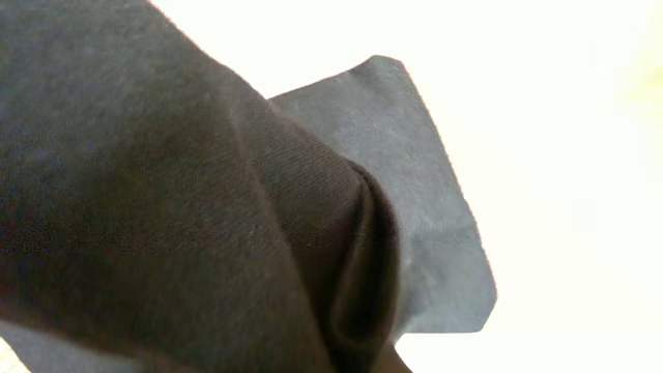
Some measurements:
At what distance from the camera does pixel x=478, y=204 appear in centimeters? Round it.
Approx. 22 centimeters
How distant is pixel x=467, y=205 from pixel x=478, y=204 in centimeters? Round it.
Approx. 1 centimeter
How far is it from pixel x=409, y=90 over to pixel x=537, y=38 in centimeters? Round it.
Approx. 10 centimeters
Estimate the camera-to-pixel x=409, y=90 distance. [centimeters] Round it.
Approx. 21 centimeters
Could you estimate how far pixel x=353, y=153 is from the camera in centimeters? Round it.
Approx. 20 centimeters
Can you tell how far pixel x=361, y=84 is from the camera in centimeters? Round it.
Approx. 20 centimeters
